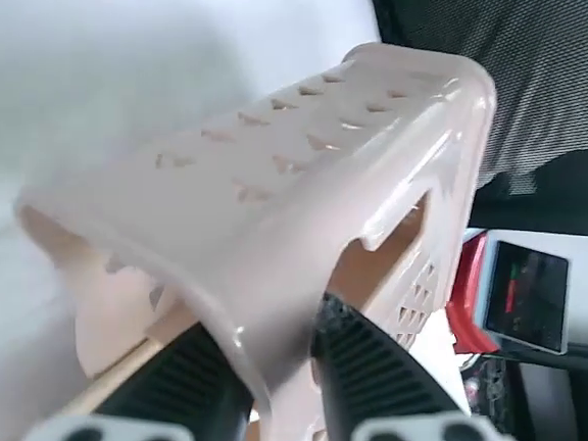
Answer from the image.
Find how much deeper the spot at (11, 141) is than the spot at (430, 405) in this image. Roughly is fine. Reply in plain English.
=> The spot at (11, 141) is farther by 9cm.
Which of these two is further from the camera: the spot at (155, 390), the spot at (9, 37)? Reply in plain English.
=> The spot at (9, 37), it's more distant.
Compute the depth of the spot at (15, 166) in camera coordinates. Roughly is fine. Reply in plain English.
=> I'd say 18cm.
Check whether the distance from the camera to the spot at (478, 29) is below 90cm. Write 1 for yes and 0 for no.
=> 1
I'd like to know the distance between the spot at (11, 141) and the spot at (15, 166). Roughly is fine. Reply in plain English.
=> Estimated: 1cm.
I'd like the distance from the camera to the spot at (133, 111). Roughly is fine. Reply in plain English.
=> 21cm from the camera.
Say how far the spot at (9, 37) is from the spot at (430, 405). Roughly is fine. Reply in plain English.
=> I'd say 19cm.
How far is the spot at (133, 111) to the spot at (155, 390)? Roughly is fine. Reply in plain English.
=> Roughly 16cm in a straight line.
